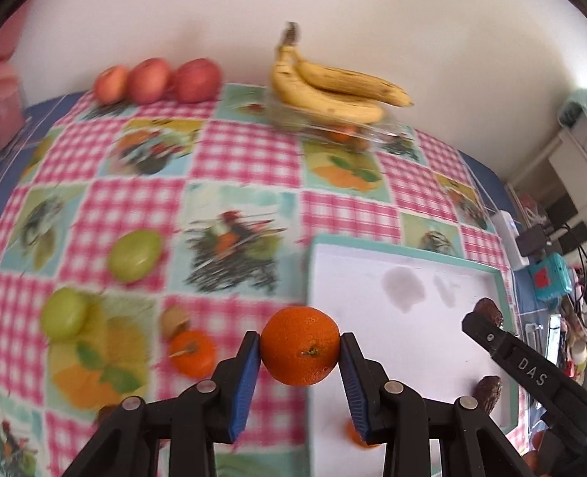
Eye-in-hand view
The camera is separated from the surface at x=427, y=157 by 41.5 cm.
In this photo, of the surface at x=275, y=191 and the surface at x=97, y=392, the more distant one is the surface at x=275, y=191.
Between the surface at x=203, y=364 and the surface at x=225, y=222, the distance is 13.5 cm.
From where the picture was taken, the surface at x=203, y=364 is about 15.2 cm away.
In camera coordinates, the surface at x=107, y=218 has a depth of 21.1 cm.
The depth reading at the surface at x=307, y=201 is 27.3 cm.
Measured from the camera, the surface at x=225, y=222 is 24.1 cm away.
